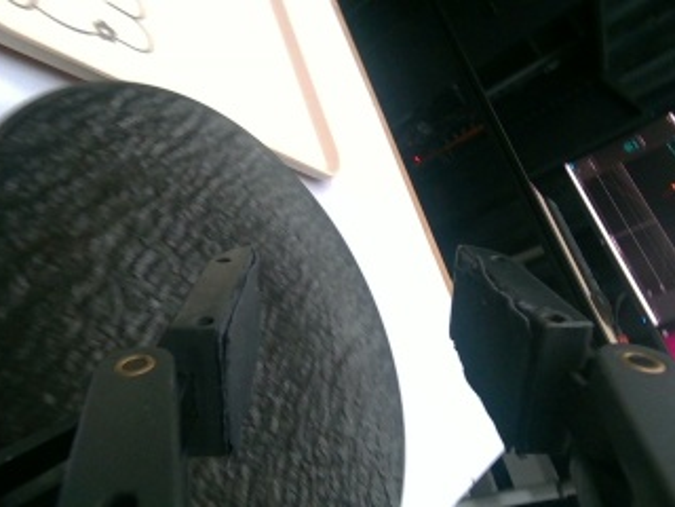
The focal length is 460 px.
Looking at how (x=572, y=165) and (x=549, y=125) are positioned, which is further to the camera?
(x=549, y=125)

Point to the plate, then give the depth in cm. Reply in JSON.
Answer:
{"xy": [83, 241], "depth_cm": 13.9}

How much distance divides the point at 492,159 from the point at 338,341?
1961 millimetres

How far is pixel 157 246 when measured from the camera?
0.168 metres

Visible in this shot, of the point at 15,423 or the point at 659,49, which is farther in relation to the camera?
the point at 659,49

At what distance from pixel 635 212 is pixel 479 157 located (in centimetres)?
68.9

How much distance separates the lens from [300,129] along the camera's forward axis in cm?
34.2

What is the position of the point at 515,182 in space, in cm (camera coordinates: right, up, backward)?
(46.9, 18.7, -123.2)

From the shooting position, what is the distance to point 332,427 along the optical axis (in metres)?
0.205

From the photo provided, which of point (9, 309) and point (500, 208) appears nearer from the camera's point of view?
point (9, 309)

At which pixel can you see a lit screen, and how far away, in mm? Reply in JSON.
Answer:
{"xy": [661, 212], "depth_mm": 1497}

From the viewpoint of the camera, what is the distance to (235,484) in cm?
15.4

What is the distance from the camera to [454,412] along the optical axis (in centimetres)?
36.8

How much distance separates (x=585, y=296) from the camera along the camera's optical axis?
1.132 m

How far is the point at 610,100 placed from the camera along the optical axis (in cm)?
172.9

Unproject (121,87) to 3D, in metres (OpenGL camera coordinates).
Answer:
(-0.083, 0.063, -0.171)

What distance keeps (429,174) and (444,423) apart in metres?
1.919

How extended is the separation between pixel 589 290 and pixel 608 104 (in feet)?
2.946

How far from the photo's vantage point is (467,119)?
6.761 feet
